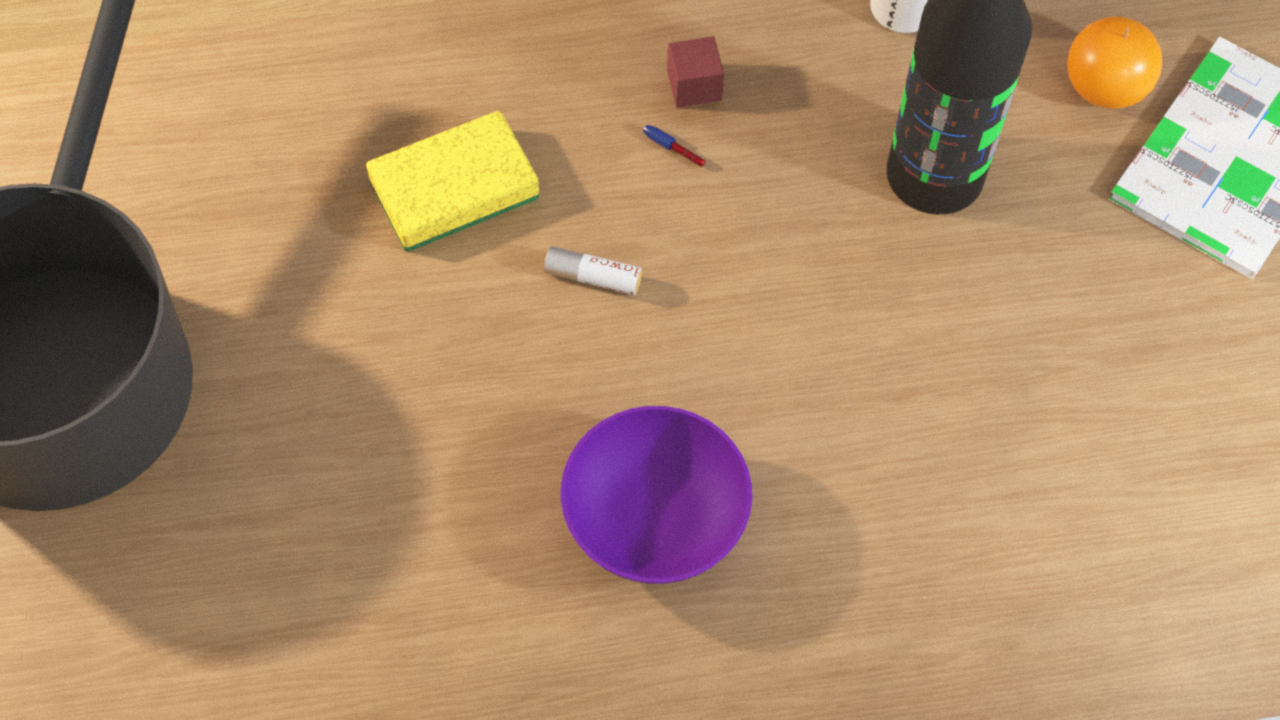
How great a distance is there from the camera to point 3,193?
1314mm

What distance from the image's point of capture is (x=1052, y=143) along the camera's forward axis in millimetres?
1477

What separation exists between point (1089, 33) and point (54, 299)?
804 mm

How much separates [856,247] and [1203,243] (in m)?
0.260

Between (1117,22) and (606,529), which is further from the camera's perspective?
(1117,22)

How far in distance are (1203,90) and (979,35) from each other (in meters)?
0.311

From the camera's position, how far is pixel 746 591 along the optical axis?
4.281 ft

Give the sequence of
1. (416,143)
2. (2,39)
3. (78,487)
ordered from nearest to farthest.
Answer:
(78,487) → (416,143) → (2,39)

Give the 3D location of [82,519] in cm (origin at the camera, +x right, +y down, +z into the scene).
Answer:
(-38.8, 11.1, 132.3)

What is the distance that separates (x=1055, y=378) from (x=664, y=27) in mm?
422

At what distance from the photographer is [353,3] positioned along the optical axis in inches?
90.41

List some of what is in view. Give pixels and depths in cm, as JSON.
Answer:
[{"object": "battery", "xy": [592, 270], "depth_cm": 139.7}, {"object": "book", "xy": [1215, 162], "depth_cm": 145.8}]

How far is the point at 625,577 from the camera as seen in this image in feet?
4.160

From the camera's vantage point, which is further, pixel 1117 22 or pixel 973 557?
pixel 1117 22

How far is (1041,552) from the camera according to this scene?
132.1 cm

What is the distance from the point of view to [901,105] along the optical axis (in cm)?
138.6

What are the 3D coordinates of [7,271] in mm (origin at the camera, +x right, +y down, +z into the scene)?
(-463, -65, 1389)

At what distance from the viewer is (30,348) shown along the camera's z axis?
1.379m
